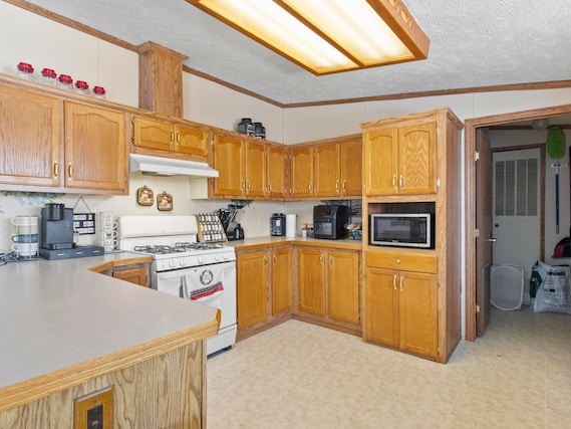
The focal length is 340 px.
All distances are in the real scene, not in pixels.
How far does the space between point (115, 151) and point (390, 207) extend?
265cm

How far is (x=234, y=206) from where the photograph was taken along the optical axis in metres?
3.99

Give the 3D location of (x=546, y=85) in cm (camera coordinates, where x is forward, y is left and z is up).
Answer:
(319, -237, 117)

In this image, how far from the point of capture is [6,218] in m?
2.27

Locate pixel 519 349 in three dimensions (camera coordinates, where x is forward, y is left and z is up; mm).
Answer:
(3179, -2121, -1223)

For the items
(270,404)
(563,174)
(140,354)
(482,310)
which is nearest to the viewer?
(140,354)

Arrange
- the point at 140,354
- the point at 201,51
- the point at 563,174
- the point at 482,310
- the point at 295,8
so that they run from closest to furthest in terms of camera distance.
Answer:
the point at 140,354
the point at 295,8
the point at 201,51
the point at 482,310
the point at 563,174

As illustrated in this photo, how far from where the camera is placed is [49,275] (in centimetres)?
168

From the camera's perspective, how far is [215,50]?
299 cm

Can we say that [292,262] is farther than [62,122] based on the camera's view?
Yes

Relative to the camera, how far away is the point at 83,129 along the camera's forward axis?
2.39 meters

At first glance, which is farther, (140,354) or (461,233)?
(461,233)

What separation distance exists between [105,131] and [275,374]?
2.27 metres

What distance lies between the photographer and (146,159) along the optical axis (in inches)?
107

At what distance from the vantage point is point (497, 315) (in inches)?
167

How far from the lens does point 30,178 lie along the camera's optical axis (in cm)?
214

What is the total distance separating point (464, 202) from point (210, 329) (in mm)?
3222

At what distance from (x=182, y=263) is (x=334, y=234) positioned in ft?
5.97

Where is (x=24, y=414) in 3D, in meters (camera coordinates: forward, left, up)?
(0.68, 0.54, -0.41)

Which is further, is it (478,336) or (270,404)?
(478,336)

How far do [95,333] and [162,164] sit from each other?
6.99 feet

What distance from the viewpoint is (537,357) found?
3004 mm

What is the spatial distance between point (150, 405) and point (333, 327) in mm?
2944
